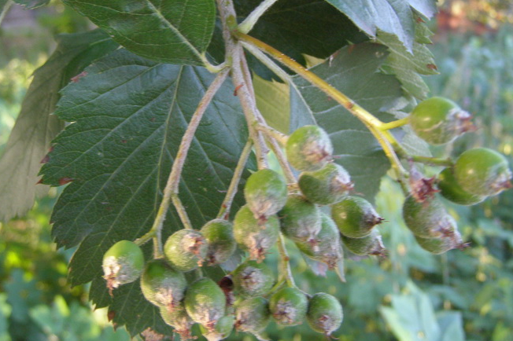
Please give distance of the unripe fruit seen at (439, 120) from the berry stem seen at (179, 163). In the real scene, the unripe fruit seen at (439, 120) and the berry stem seen at (179, 163) are separated by 2.7 inches, point to point.
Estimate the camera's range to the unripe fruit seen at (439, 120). The distance between the camera and the unripe fruit seen at (439, 120) comes out to 7.9 inches.
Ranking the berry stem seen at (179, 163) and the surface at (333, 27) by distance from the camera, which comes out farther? Of the berry stem seen at (179, 163) and the surface at (333, 27), the one sitting further away is the surface at (333, 27).
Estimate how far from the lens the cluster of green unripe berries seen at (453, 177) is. The cluster of green unripe berries seen at (453, 177) is at a depth of 8.3 inches.
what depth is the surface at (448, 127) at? In this image, the depth of the surface at (448, 127) is roughly 7.9 inches.
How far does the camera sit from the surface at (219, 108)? The surface at (219, 108) is at a depth of 10.2 inches.
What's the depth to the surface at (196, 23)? The surface at (196, 23) appears at a camera distance of 9.1 inches.
